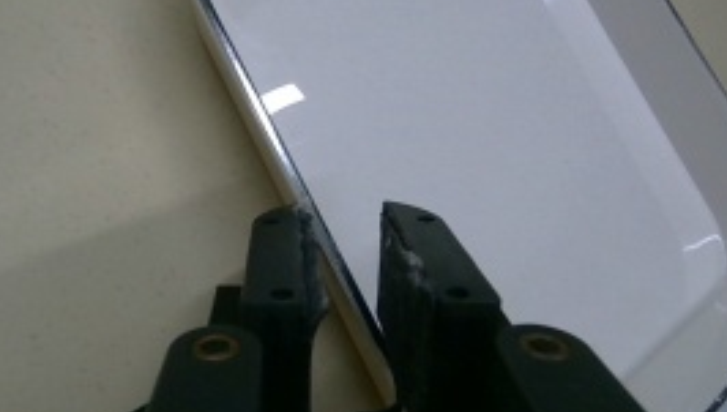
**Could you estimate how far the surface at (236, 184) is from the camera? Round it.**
14 cm

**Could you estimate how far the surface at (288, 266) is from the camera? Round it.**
8 cm

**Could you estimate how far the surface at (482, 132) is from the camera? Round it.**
19 cm

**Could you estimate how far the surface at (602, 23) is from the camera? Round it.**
24 cm

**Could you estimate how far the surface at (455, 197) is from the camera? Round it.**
17 cm

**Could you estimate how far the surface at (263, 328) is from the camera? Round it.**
7 cm

